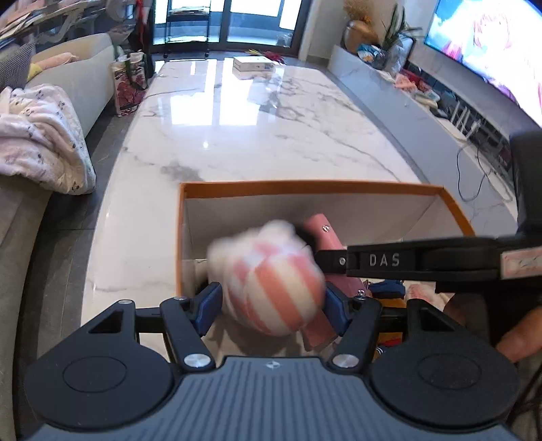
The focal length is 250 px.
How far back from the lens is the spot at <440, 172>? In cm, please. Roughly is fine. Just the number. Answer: 113
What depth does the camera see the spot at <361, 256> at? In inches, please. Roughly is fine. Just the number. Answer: 5
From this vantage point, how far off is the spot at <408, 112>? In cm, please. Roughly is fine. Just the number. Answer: 129
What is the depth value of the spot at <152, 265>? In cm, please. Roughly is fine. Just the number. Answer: 26
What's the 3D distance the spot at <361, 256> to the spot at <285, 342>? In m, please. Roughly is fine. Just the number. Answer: 0.15
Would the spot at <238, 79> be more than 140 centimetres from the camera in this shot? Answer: No.
